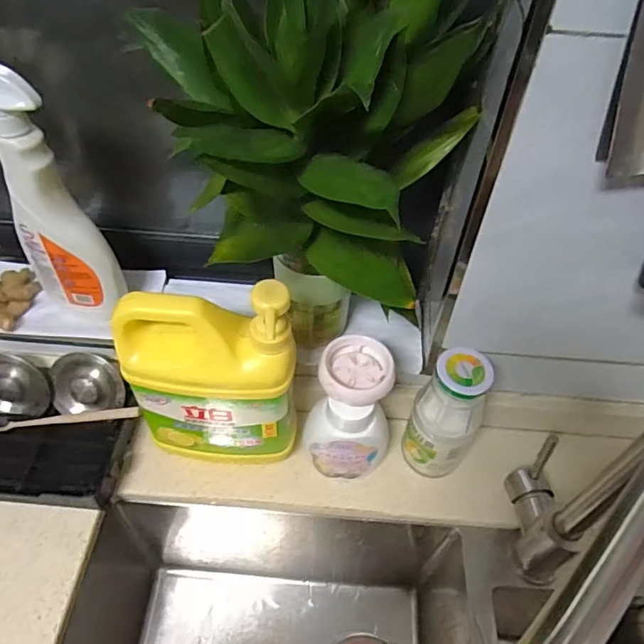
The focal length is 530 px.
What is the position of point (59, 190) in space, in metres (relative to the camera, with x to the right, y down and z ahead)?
(-0.237, -0.118, 0.479)

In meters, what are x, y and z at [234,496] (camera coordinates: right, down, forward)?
(-0.093, 0.184, 0.560)

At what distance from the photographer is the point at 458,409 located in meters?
0.50

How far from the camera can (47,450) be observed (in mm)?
564

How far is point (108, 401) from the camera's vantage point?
0.58 m

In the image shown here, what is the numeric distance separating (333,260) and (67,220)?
0.26m

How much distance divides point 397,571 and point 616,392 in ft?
1.18

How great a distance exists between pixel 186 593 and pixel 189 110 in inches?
23.81

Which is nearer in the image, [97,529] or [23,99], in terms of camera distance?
[23,99]

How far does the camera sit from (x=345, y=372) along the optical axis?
458 millimetres

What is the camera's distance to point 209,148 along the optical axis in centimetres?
29.0

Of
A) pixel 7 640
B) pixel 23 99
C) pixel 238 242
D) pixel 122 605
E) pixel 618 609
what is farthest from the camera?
pixel 122 605

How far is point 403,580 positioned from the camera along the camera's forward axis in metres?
0.70

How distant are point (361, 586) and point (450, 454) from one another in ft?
0.96

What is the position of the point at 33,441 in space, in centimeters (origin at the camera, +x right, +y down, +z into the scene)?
(-30.8, 12.8, 56.8)

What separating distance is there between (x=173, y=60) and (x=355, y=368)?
0.906 feet

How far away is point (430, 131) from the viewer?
1.399 ft

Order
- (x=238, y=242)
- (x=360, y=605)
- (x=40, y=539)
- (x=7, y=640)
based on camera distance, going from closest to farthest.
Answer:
(x=238, y=242), (x=7, y=640), (x=40, y=539), (x=360, y=605)

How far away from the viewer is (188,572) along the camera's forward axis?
2.317ft

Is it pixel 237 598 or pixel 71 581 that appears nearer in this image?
pixel 71 581

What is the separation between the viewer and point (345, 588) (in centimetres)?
69.7

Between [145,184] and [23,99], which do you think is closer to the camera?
[23,99]

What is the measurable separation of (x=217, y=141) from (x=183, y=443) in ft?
1.06
